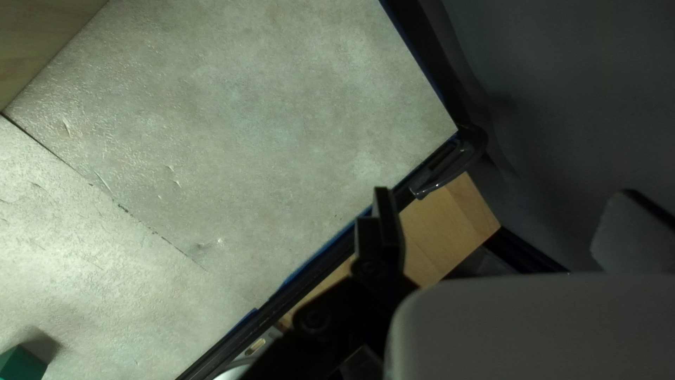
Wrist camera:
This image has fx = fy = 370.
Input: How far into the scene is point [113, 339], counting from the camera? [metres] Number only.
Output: 0.392
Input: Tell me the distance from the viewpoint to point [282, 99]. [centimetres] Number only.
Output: 35.6
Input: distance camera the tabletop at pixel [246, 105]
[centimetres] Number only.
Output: 34.8
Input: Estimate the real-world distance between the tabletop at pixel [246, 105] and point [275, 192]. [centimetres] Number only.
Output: 9.1
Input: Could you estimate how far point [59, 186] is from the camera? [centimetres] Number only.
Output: 32.7
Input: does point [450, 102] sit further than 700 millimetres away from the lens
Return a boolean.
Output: False
